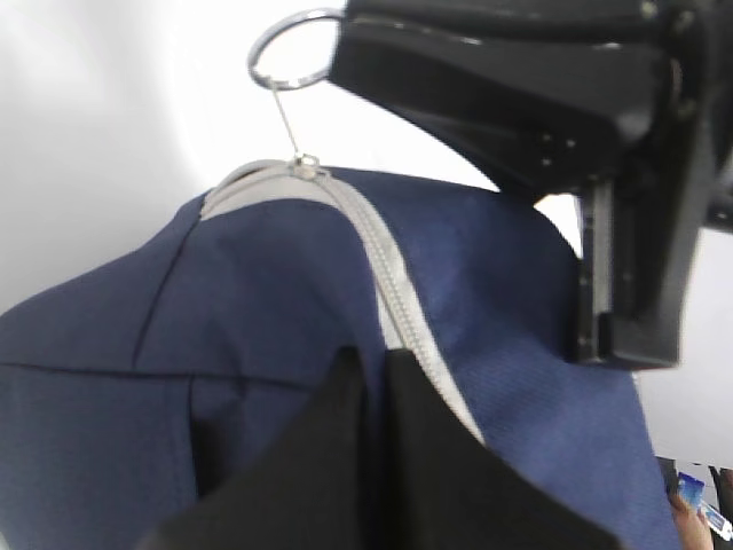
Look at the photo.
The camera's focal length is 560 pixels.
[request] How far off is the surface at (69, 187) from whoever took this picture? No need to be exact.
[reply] 24 centimeters.
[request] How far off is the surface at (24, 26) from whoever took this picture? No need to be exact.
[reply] 23 centimeters.
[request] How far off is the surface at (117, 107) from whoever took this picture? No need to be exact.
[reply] 26 centimeters.
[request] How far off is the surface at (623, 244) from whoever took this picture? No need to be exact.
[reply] 14 centimeters.
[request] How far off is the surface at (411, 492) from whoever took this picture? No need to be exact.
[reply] 7 centimeters.
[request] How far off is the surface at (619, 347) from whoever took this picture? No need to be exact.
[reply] 13 centimeters.
